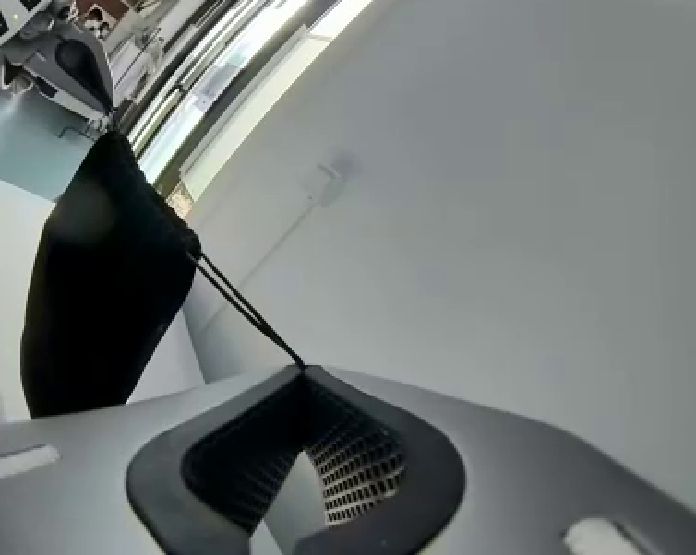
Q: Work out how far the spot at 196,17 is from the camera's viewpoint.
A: 2.46 m.
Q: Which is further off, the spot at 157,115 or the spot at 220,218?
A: The spot at 157,115.
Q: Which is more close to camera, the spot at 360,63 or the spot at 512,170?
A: The spot at 512,170.
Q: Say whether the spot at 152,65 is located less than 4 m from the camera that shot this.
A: Yes.
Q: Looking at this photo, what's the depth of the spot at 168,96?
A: 1.88 m.
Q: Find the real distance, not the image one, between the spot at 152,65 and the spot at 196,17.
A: 1.21 m.
